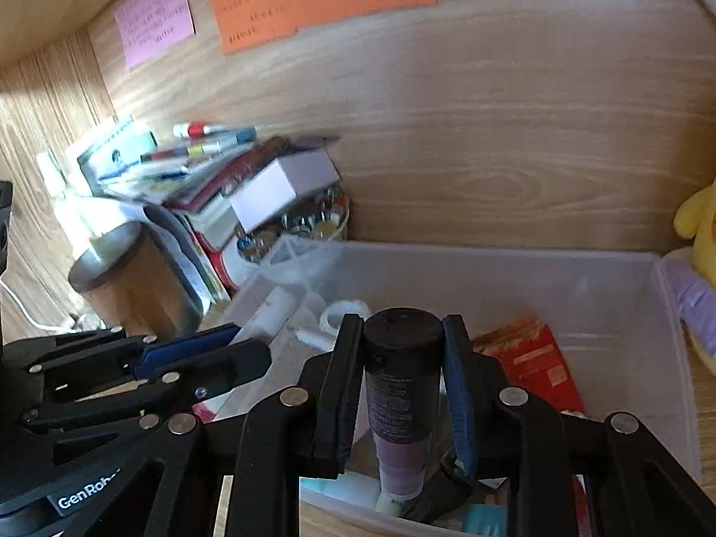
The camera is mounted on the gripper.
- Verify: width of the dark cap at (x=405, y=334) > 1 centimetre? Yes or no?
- Yes
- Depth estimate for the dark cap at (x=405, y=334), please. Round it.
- 11 centimetres
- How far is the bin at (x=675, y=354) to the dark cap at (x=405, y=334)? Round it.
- 13 centimetres
